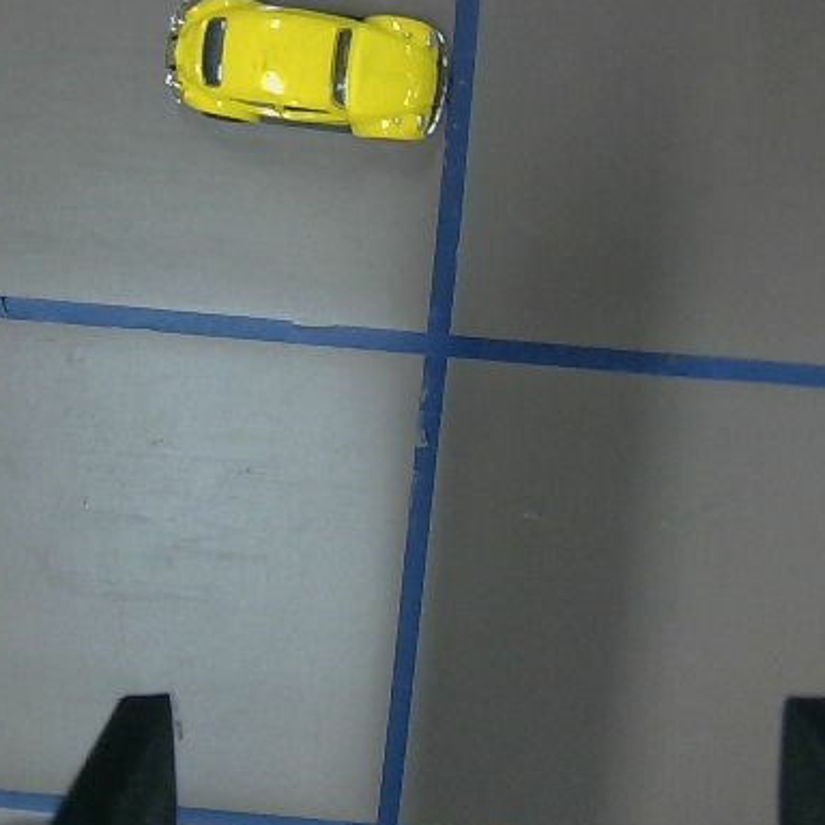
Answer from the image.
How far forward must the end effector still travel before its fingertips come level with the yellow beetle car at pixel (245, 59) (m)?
Around 0.248 meters.

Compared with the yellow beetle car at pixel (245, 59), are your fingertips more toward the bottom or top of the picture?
Bottom.

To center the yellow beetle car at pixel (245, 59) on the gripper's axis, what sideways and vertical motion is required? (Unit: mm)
Left 70 millimeters, up 152 millimeters.

